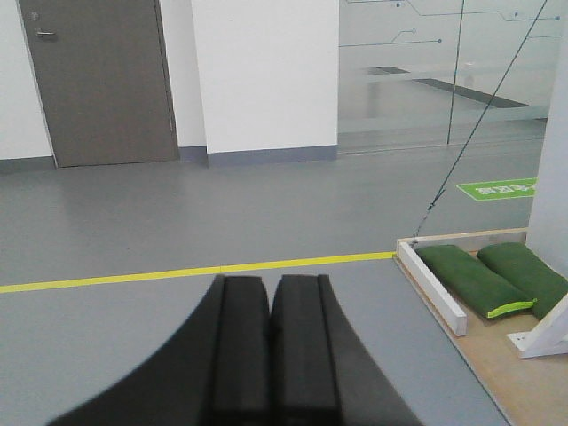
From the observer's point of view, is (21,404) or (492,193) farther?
(492,193)

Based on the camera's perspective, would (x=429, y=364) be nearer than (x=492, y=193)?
Yes

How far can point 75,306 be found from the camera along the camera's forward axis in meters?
1.667

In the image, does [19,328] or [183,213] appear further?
[183,213]

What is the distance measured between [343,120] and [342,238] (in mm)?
1411

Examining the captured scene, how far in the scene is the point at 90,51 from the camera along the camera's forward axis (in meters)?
3.045

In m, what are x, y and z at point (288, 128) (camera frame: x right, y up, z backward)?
(0.113, 0.469, -3.118)

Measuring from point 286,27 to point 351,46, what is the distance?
502mm

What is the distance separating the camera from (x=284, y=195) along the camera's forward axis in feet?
8.533

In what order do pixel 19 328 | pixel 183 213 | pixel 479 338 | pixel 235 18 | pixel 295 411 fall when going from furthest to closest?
pixel 235 18, pixel 183 213, pixel 19 328, pixel 479 338, pixel 295 411

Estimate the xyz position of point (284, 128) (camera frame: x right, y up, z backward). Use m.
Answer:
(0.082, 0.468, -3.115)

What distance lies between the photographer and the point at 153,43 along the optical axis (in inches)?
120.31

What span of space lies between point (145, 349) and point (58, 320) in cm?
40.6

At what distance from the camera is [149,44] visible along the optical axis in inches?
120.44

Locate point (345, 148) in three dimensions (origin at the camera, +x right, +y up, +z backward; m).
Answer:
(0.551, 0.344, -3.319)

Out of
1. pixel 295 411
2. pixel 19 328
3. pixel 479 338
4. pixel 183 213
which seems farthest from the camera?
pixel 183 213

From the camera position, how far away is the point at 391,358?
52.66 inches

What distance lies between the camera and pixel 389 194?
2542mm

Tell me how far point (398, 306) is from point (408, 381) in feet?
1.149

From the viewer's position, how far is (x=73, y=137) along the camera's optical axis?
10.651ft

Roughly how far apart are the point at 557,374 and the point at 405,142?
7.633 feet

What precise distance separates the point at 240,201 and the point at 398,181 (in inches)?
39.50

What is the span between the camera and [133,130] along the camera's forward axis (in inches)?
128.46
